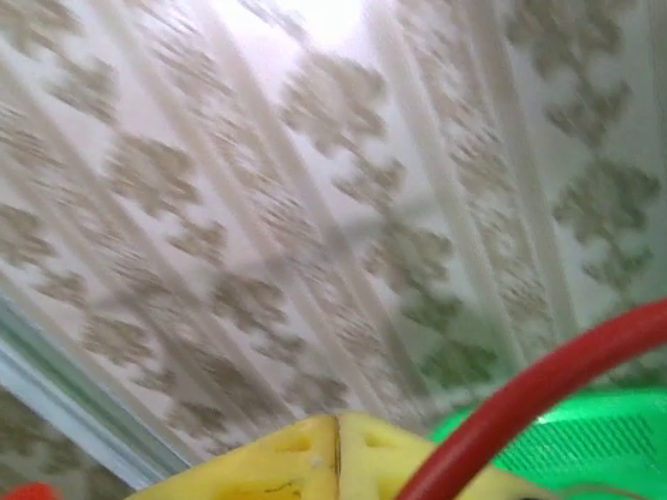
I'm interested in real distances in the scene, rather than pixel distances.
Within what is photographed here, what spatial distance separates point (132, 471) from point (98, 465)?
38 mm

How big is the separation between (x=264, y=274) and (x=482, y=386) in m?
0.23

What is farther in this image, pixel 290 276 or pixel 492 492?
pixel 290 276

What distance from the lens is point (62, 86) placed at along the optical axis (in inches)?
13.60

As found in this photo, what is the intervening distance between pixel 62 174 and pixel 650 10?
385 millimetres

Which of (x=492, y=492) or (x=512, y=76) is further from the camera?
(x=512, y=76)

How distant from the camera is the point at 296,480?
7.1cm

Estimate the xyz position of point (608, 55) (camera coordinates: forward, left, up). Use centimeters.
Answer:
(30.8, -15.5, 11.0)

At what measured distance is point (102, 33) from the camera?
0.32 meters

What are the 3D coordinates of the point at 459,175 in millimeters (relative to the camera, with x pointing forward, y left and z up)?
(367, -84, 49)

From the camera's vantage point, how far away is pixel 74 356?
20.60 inches

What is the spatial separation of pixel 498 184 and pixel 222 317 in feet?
0.83

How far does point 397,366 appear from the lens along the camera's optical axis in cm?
50.0

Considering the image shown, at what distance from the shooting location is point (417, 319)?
0.46 metres

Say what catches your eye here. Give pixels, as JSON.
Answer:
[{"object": "red cable", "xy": [550, 380]}]

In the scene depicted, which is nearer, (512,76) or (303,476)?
(303,476)

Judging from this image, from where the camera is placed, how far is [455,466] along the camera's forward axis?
52 millimetres

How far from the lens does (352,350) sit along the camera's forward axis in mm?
492
